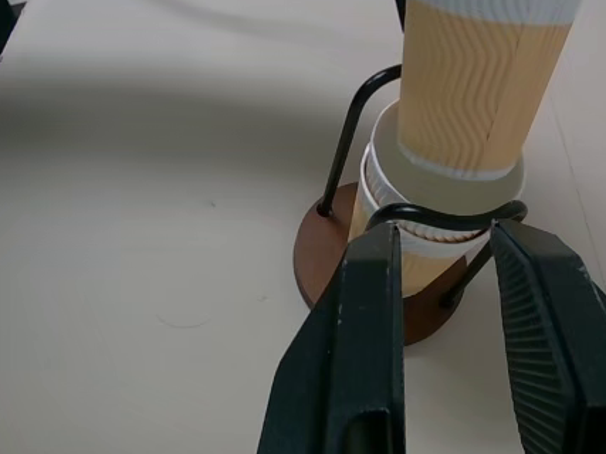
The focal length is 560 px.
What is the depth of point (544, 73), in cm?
20.2
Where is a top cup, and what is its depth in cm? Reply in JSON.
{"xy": [488, 17], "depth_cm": 18.0}
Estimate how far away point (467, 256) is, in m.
0.309
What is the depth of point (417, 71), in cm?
20.8
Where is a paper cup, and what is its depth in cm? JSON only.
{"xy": [395, 179], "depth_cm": 22.6}
